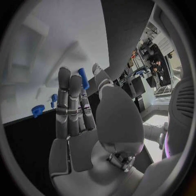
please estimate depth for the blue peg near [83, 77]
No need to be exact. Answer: It's roughly 12 cm from the lens.
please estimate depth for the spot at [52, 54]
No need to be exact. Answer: It's roughly 6 cm from the lens.
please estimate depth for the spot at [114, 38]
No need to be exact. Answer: It's roughly 9 cm from the lens.
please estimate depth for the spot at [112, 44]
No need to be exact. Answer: It's roughly 11 cm from the lens.
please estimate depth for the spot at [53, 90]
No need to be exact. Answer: It's roughly 14 cm from the lens.
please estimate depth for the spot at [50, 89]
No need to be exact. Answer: It's roughly 12 cm from the lens.
